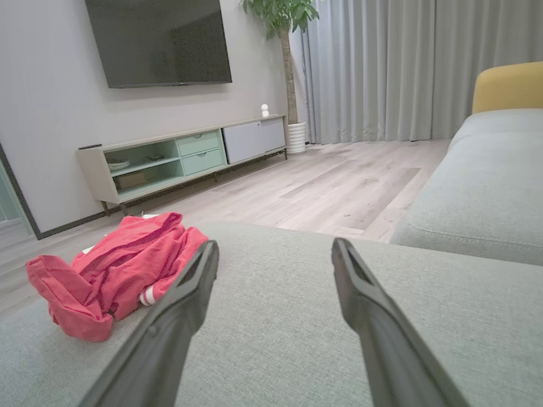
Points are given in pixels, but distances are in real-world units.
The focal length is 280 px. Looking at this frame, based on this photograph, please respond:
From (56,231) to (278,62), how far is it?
114.53 inches

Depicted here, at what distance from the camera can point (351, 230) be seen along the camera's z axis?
128.0 cm

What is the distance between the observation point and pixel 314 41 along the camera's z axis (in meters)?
3.682

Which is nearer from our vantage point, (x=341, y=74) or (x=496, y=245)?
(x=496, y=245)

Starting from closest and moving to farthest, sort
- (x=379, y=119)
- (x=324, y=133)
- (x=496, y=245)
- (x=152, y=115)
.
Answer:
(x=496, y=245) < (x=152, y=115) < (x=379, y=119) < (x=324, y=133)

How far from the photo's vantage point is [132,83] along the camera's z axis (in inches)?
81.46

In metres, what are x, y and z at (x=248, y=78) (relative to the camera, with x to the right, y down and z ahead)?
(-0.248, -1.341, 3.098)

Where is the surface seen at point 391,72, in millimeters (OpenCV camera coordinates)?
(1368, -1488, 3272)

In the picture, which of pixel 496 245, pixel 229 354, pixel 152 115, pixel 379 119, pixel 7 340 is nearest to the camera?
pixel 229 354

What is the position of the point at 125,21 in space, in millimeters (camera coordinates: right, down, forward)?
(-1020, -1272, 1998)

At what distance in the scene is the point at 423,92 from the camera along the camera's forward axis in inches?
122.76

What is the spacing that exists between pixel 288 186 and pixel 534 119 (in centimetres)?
146.1

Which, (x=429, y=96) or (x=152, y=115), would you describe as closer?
(x=152, y=115)

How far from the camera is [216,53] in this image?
2.641m

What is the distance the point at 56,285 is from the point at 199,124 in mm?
2562

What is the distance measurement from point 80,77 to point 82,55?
14.2cm

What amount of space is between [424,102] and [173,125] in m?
2.657

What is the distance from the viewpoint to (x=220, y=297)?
325 mm

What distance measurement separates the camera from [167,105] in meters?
2.390

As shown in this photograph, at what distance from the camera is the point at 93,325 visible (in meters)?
0.276

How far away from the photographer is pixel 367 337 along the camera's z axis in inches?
2.81

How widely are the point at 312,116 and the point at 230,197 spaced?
7.847 feet

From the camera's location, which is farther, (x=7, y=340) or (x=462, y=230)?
(x=462, y=230)
